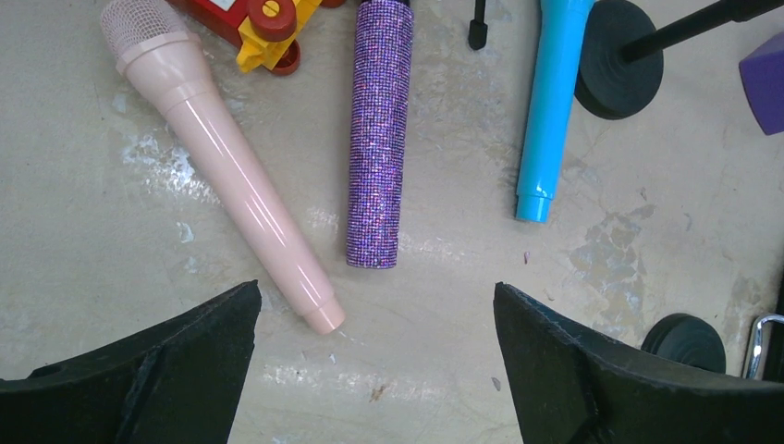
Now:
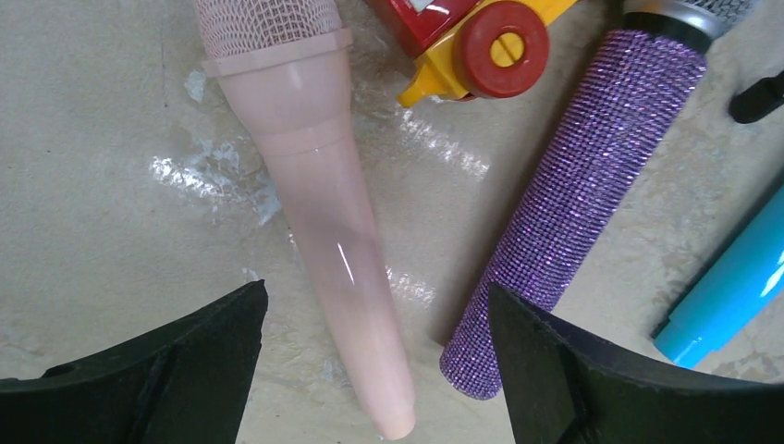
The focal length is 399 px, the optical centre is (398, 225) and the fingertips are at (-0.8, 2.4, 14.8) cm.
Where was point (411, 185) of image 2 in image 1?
[279, 137]
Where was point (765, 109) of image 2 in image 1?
[482, 35]
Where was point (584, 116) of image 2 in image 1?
[362, 56]
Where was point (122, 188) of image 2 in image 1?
[80, 180]
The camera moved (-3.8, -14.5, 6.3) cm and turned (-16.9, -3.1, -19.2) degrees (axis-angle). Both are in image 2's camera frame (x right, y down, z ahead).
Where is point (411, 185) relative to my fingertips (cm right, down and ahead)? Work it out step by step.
Match in image 1: (279, 137)
Lens distortion: small
With the camera's turn undone = (279, 137) rotated by (16.9, 3.1, 19.2) degrees = (348, -32)
Disparity in y = -32 - 185 = -217 px
Pixels from centre = -32 - 225 = -257 px
Depth = (focal length * move down - pixels from centre * move ahead) / disparity = (399 * (-14.5) - (-257) * 6.3) / (-217) = (-5785.5 - (-1619.1)) / (-217) = -4166.4 / (-217) = 19.2 cm
Right of the camera = (x - centre x) * depth / focal length = (411 - 398) * 19.2 / 399 = 0.6 cm
Down from the camera = (y - centre y) * depth / focal length = (185 - 225) * 19.2 / 399 = -1.9 cm
Offset = (right, down, depth) - fingertips = (0.6, -1.9, 19.2) - (-0.8, 2.4, 14.8) = (1.4, -4.3, 4.4) cm
Would closing now pinch that exact spot? no
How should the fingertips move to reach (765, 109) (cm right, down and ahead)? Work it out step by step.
Match in image 1: (482, 35)
Lens distortion: small
With the camera's turn undone = (482, 35) rotated by (16.9, 3.1, 19.2) degrees = (618, -86)
Disparity in y = -86 - 109 = -195 px
Pixels from centre = -86 - 225 = -311 px
Depth = (focal length * move down - pixels from centre * move ahead) / disparity = (399 * (-14.5) - (-311) * 6.3) / (-195) = (-5785.5 - (-1959.3)) / (-195) = -3826.2 / (-195) = 19.6 cm
Right of the camera: about 18.3 cm
Down from the camera: about -5.8 cm
Offset = (right, down, depth) - fingertips = (18.3, -5.8, 19.6) - (-0.8, 2.4, 14.8) = (19.1, -8.2, 4.8) cm
Would closing now pinch that exact spot? no
